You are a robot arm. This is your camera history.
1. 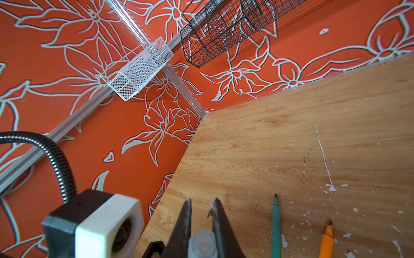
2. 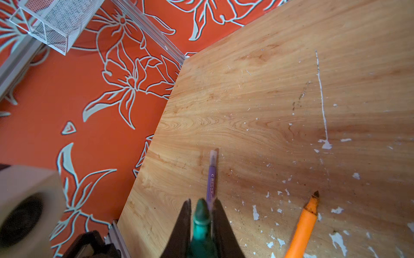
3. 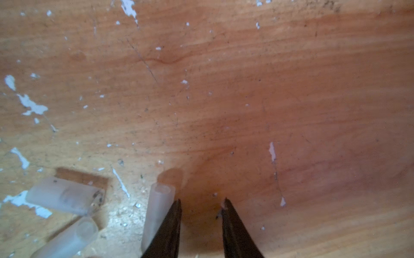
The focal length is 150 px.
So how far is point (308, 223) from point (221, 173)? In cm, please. 6.9 centimetres
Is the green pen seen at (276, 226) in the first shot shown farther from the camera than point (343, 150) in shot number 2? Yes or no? yes
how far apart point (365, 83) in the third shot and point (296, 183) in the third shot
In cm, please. 8.1 centimetres
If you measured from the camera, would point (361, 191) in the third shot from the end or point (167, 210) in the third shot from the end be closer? point (361, 191) in the third shot from the end
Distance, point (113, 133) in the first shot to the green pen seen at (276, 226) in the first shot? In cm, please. 59.5 centimetres
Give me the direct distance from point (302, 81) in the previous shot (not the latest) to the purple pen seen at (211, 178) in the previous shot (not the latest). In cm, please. 24.5 centimetres
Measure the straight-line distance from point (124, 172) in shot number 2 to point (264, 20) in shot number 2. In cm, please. 69.3 centimetres
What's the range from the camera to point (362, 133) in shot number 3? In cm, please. 10.1 centimetres
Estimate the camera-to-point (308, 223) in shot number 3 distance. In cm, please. 10.1 centimetres
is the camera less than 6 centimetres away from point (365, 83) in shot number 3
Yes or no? no
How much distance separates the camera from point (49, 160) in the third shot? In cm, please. 9.6 centimetres
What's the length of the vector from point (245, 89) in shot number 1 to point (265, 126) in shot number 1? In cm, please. 23.6 centimetres
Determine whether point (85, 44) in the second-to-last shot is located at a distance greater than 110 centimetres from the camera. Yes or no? no
